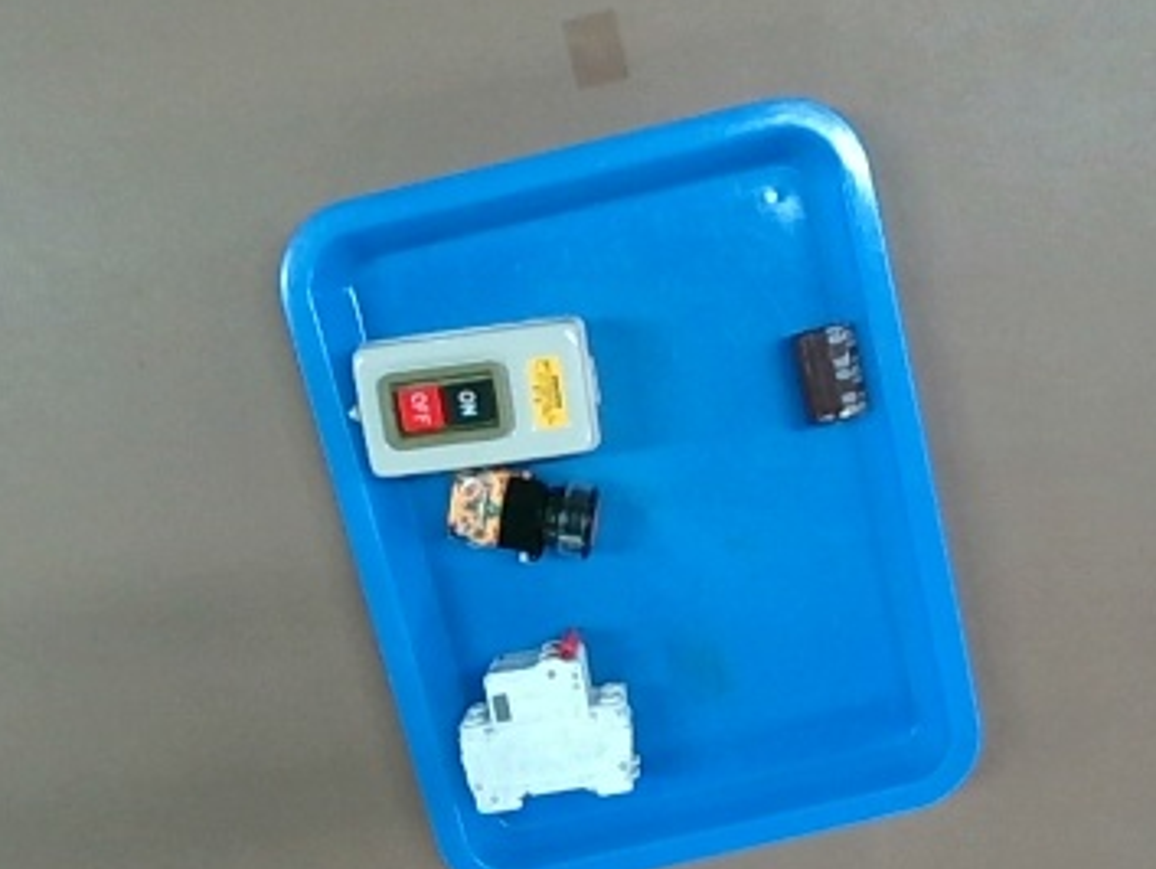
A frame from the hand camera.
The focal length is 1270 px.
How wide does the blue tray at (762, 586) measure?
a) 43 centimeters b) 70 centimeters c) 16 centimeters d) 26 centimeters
d
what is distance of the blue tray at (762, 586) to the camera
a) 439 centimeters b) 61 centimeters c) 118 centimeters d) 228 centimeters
b
